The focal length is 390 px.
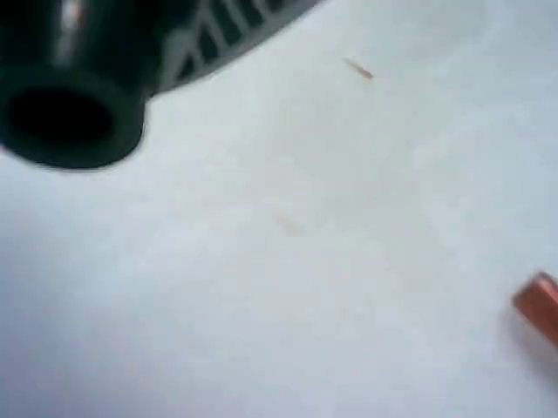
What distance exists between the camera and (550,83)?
16.4cm

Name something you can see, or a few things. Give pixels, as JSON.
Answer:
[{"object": "black sleeve", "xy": [70, 121]}]
